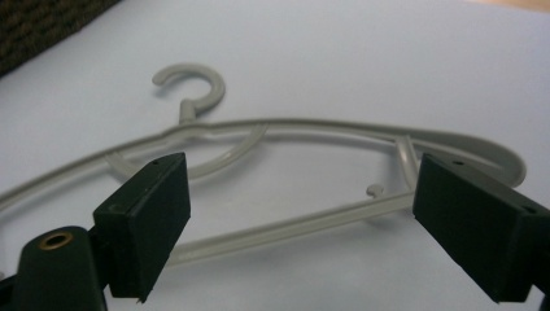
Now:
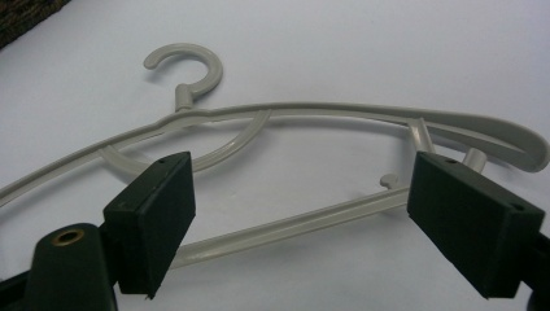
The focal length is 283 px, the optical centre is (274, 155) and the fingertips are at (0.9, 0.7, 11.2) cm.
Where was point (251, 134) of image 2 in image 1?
[247, 145]
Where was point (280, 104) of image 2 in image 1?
[277, 119]
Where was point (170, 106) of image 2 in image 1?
[174, 119]
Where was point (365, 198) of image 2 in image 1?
[352, 205]
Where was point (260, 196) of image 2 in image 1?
[253, 204]
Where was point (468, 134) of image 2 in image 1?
[451, 151]
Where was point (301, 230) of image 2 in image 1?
[292, 232]
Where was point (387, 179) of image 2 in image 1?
[373, 189]
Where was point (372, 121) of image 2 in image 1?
[362, 138]
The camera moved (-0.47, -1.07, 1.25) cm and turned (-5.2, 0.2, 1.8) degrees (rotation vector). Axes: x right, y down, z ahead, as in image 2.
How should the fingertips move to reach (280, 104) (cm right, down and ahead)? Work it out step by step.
Match in image 1: (277, 119)
Lens distortion: small, but there's too little parallax to triangulate reliably
Estimated depth ~ 21.1 cm
Right of the camera = (x - centre x) * depth / focal length = (280 - 274) * 21.1 / 283 = 0.4 cm
Down from the camera = (y - centre y) * depth / focal length = (104 - 155) * 21.1 / 283 = -3.8 cm
Offset = (right, down, depth) - fingertips = (0.4, -3.8, 21.1) - (0.9, 0.7, 11.2) = (-0.5, -4.5, 9.9) cm
Between the fingers? no
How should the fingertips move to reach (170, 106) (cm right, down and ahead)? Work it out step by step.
Match in image 1: (174, 119)
Lens distortion: small
Without the rotation = (174, 119) rotated by (5.2, -0.2, -1.8) degrees = (170, 96)
Parallax in y = 96 - 106 = -10 px
Pixels from centre = 96 - 155 = -59 px
Depth = (focal length * move down - pixels from centre * move ahead) / parallax = (283 * (-1.07) - (-59) * 1.25) / (-10) = (-302.81 - (-73.75)) / (-10) = -229.06 / (-10) = 22.9 cm
Right of the camera = (x - centre x) * depth / focal length = (170 - 274) * 22.9 / 283 = -8.4 cm
Down from the camera = (y - centre y) * depth / focal length = (106 - 155) * 22.9 / 283 = -4.0 cm
Offset = (right, down, depth) - fingertips = (-8.4, -4.0, 22.9) - (0.9, 0.7, 11.2) = (-9.3, -4.7, 11.7) cm
Between the fingers? no
